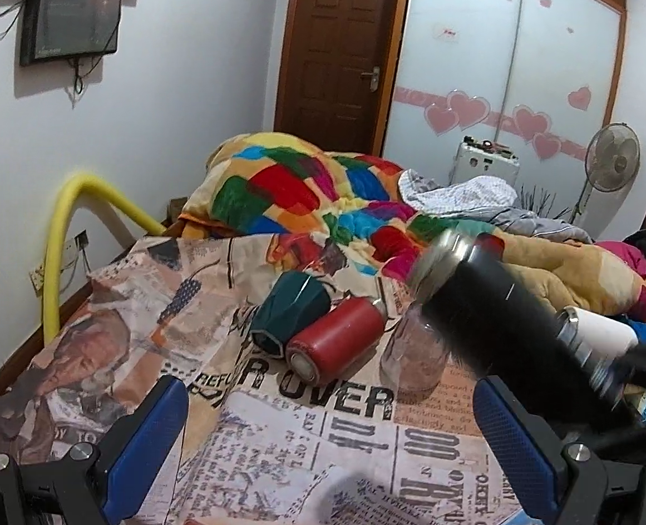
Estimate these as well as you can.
Of the pair the spot at (221, 285) and the spot at (99, 169), the one farther out is the spot at (99, 169).
The scene depth at the spot at (61, 188) is ninety-four centimetres.
The spot at (496, 99) lies at roughly one hundred eighty-one centimetres from the camera.
In this photo, of the spot at (415, 510) and the spot at (556, 171), the one closer to the camera is the spot at (415, 510).
Between the spot at (415, 510) and the spot at (99, 169), the distance is one hundred forty-five centimetres.
The real-world distance between the spot at (221, 285) and the spot at (84, 430) is approximately forty centimetres.
